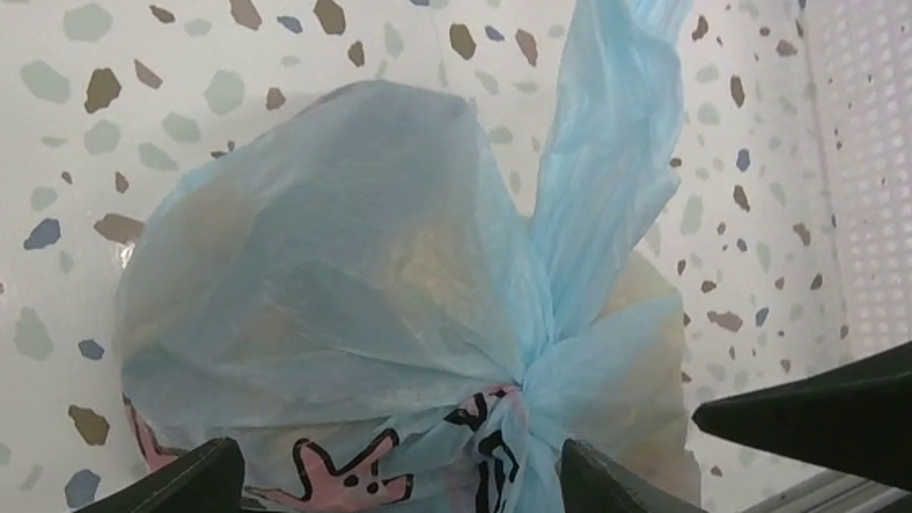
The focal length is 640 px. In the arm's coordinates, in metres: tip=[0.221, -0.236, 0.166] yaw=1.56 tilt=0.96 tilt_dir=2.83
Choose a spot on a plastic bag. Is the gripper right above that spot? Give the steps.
Plastic bag: at (346, 305)
Where the gripper would land: (332, 432)
Gap right in the picture ~ 0.001 m
Gap up in the picture ~ 0.040 m
Picture right, in the arm's axes = (cos(yaw), sin(yaw)) = (cos(1.56), sin(1.56)) = (0.011, 1.000)
Picture up, in the arm's axes = (-sin(yaw), cos(yaw)) = (-1.000, 0.011)
Move = gap right * picture right + gap up * picture up = 0.001 * (0.011, 1.000) + 0.040 * (-1.000, 0.011) = (-0.040, 0.001) m
Target = tip + move = (0.221, -0.236) + (-0.040, 0.001) = (0.181, -0.235) m
Length of the move = sqrt((-0.040)**2 + 0.001**2) = 0.040 m
Lined up (within 0.02 m)? 0.040 >= 0.02, so no
